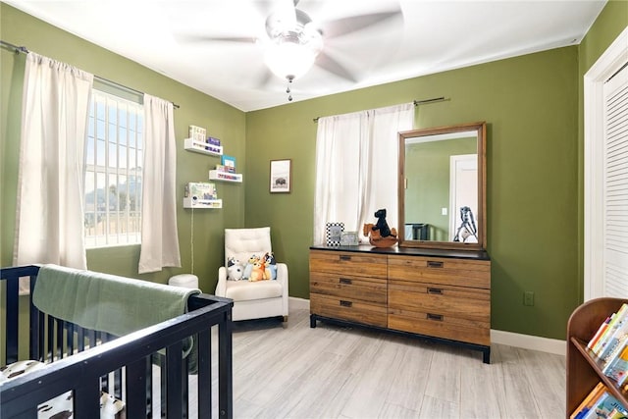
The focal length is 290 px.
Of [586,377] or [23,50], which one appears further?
[23,50]

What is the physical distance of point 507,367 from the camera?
218 cm

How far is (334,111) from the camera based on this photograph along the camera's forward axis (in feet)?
11.1

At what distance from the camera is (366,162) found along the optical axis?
3.16 metres

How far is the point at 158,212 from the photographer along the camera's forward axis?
2775 millimetres

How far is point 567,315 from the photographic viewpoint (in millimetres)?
2375

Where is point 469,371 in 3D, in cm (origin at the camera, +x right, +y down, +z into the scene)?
(115, 120, 212)

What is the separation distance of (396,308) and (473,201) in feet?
3.99

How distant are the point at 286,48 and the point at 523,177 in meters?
2.28

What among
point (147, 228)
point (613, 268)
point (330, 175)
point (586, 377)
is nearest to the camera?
point (586, 377)

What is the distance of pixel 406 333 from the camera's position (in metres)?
2.48

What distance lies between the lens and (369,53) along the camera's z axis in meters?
2.48

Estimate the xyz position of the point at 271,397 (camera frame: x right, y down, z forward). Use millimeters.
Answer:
(-272, 1200, 1825)

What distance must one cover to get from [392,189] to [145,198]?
2437 millimetres

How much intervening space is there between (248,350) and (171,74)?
278cm

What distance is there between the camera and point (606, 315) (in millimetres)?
1352

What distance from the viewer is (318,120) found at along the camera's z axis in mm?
3430

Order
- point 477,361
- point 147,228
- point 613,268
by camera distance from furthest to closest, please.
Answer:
1. point 147,228
2. point 477,361
3. point 613,268

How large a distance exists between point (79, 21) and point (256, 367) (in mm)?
2897

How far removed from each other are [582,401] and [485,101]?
2.34 metres

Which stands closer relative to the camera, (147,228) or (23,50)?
(23,50)

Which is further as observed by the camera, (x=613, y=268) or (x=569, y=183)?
(x=569, y=183)

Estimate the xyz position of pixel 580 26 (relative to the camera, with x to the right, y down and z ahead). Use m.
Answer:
(1.97, -1.35, 2.12)
